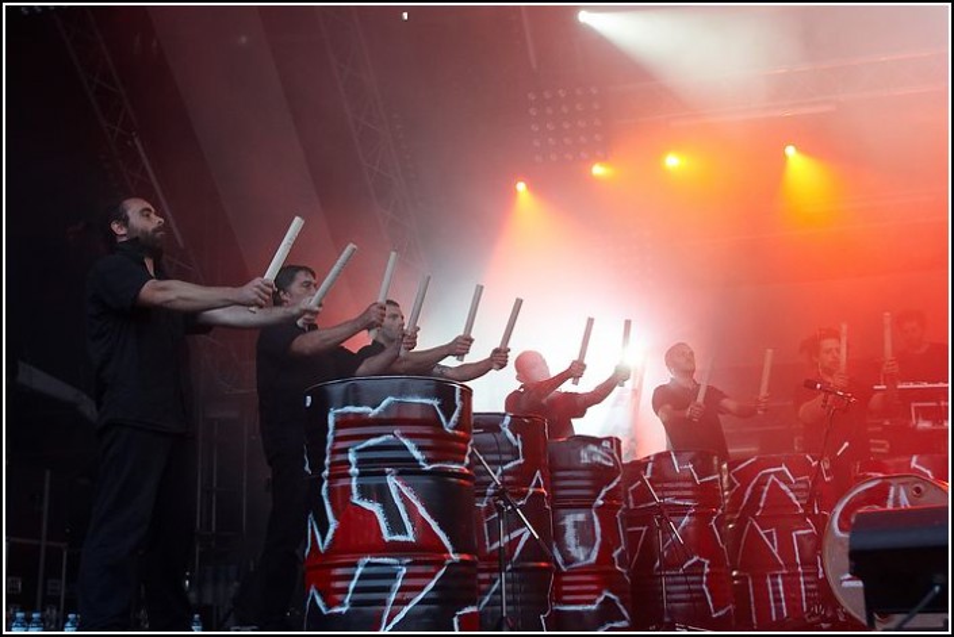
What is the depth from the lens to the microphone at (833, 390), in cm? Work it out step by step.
Opposite edges: (804, 382), (857, 399)
Real size parallel to the image plane ≈ 25.9 cm
Size in the image = √((857 − 804)² + (399 − 382)²) = 56 px
Focal length ≈ 1110 px
Distance = focal length × real size / size in the image = 1110 × 25.9 / 56 = 513.4 cm
